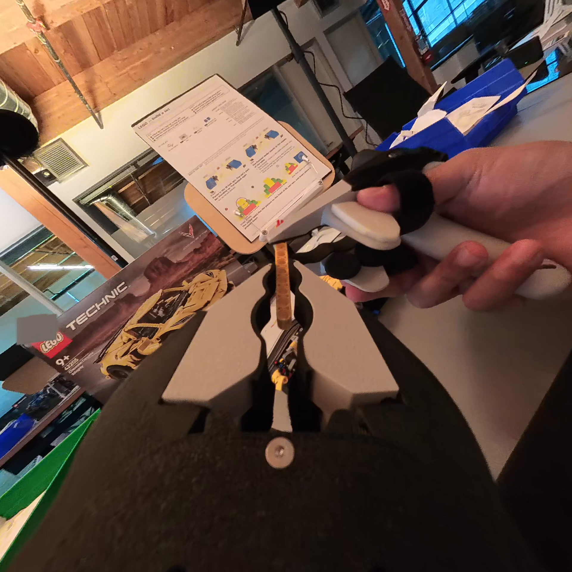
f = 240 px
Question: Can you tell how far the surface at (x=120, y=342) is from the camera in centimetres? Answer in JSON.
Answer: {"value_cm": 46.0}

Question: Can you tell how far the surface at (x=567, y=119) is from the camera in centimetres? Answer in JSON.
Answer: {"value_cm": 35.2}

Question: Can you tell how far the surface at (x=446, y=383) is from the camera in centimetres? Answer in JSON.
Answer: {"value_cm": 18.3}

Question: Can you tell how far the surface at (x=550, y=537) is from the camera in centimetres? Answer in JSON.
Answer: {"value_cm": 9.5}

